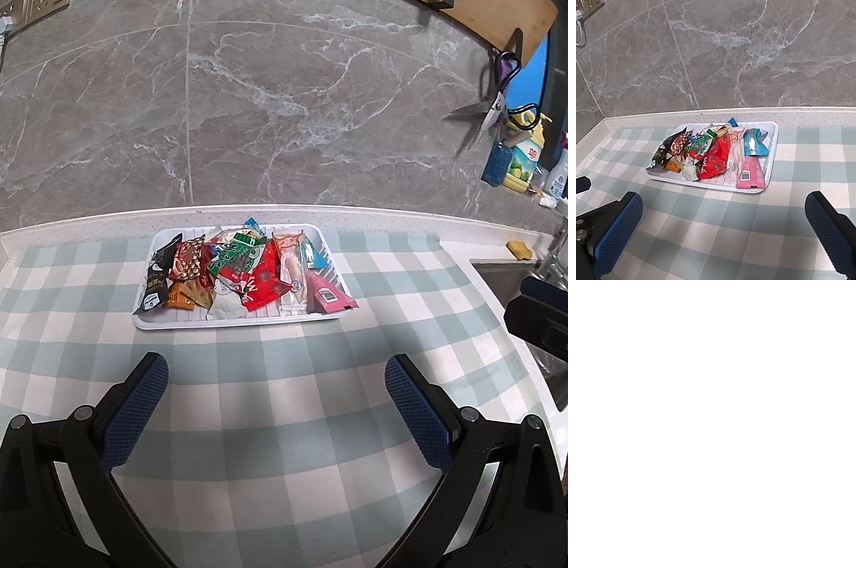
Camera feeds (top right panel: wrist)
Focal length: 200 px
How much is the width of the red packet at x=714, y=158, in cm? 4.3 cm or so.
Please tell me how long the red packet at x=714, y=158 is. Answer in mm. Maybe 92 mm.
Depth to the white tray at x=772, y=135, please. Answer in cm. Roughly 42.7 cm from the viewpoint.
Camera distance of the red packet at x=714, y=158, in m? The camera is 0.370 m from the red packet at x=714, y=158.
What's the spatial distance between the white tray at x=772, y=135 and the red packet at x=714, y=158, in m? Straight line: 0.143 m.
